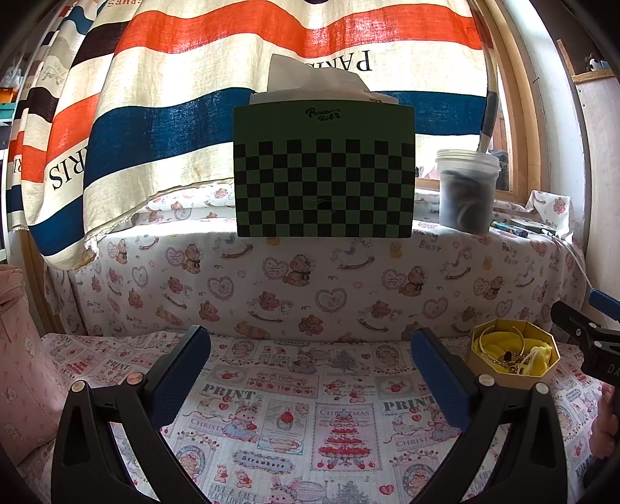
* **estimated depth of the green checkered tissue box at pixel (324, 171):** 203 millimetres
* **the point at (326, 313) camera depth:** 274 millimetres
* **camera range to the point at (167, 216):** 359 millimetres
* **the point at (326, 313) to the point at (462, 127) dist:** 312 millimetres
